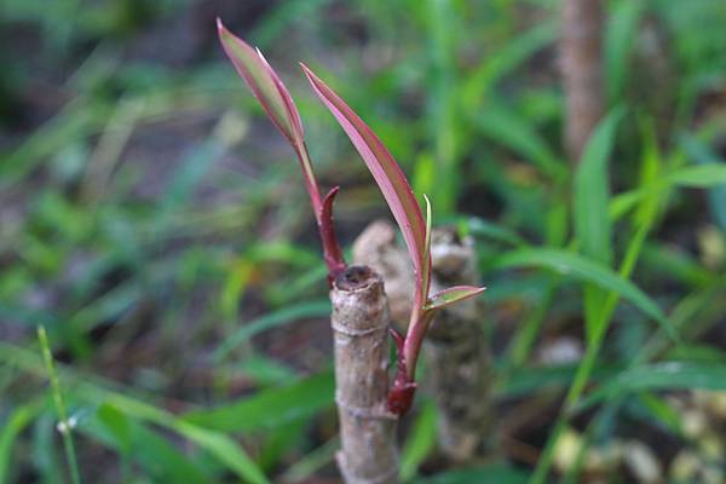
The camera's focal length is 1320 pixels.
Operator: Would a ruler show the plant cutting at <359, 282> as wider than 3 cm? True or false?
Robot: true
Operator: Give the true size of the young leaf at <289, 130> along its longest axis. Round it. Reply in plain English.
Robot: The longest measurement of the young leaf at <289, 130> is around 9 cm.
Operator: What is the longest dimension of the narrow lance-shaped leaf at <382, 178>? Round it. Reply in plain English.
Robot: The physical length of the narrow lance-shaped leaf at <382, 178> comes to roughly 8 cm.
